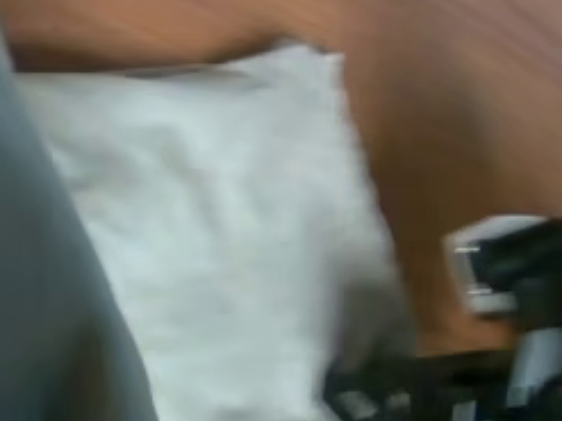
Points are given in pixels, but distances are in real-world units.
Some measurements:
how far apart the spot at [233, 69] and the spot at [542, 89]
Write numbers in words.
Answer: Twenty-five centimetres
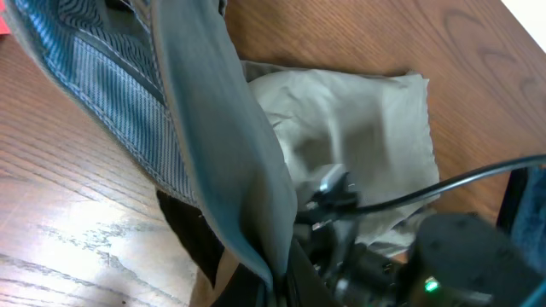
how far apart the spot at [101, 259] and the spot at [505, 277]
Write numbers in words.
Answer: Thirty-two centimetres
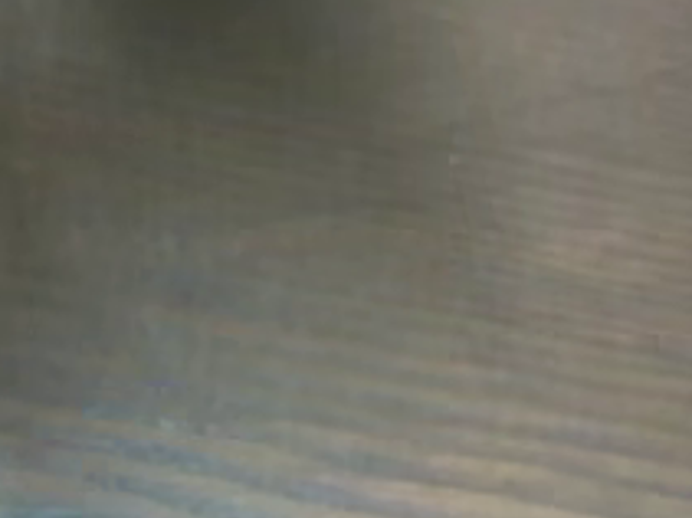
how far apart the spot at [260, 57] and the spot at [336, 332]
Write numbers in words.
Answer: Seven centimetres
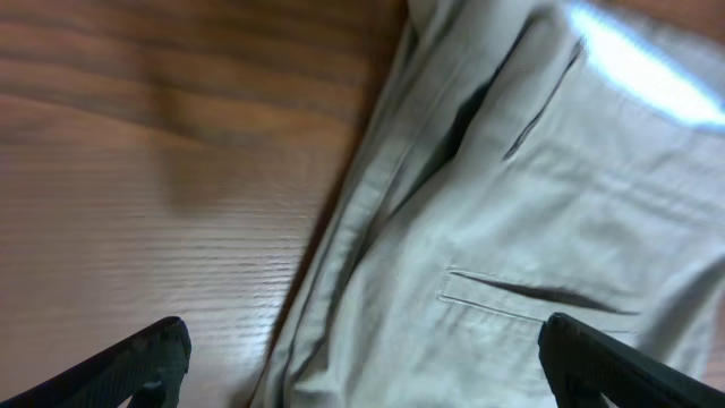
how far apart the spot at [255, 162] and the spot at [417, 211]
Write numbers in words.
Answer: Eight centimetres
